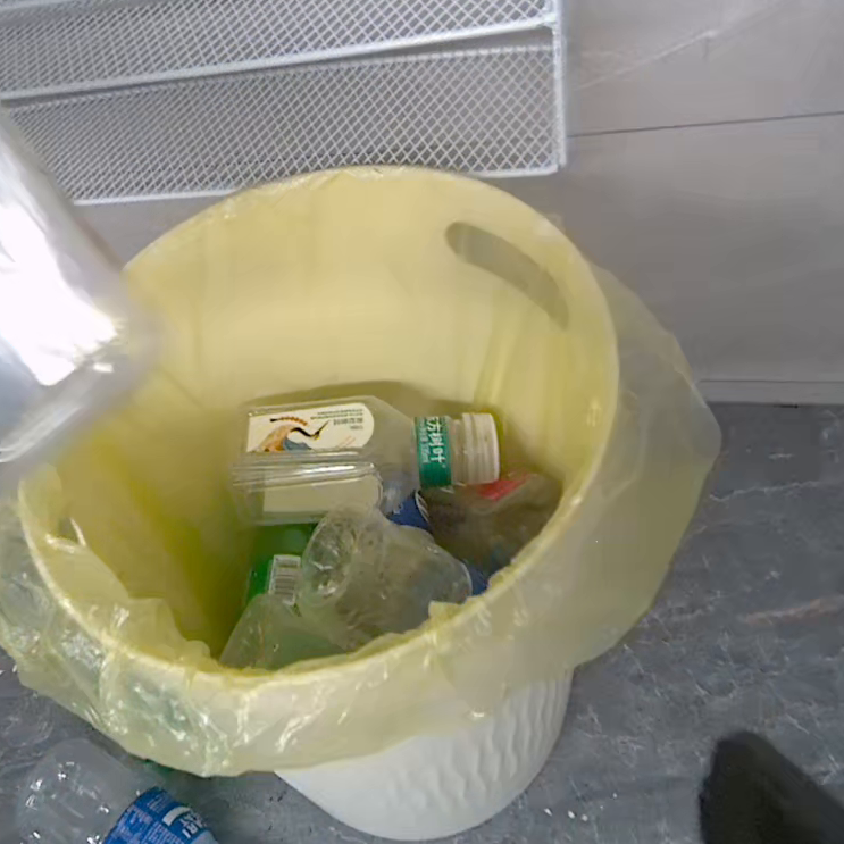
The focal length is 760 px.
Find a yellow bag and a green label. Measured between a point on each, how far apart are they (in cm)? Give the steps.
Yellow bag: pixel (349, 276), depth ~ 44.7 cm
Green label: pixel (432, 432), depth ~ 46.1 cm
Offset in the image plane ~ 10.1 cm
Depth offset = 46.1 - 44.7 = 1.4 cm
Straight-line distance = sqrt(offset in the image plane**2 + depth offset**2) = sqrt(10.1**2 + 1.4**2) = 10.2 cm
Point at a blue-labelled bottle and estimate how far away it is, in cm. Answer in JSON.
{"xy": [106, 825], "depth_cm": 45.8}
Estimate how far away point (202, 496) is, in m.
0.470
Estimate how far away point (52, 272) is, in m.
0.182
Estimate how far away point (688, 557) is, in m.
0.539
